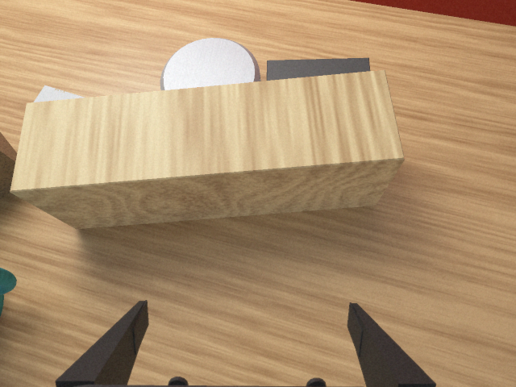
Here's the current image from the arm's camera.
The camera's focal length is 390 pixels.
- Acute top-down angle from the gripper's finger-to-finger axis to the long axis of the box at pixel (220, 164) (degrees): 4
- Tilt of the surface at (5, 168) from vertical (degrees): 0
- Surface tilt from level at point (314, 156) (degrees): 0
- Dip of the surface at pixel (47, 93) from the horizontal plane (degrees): 0
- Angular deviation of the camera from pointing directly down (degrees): 22
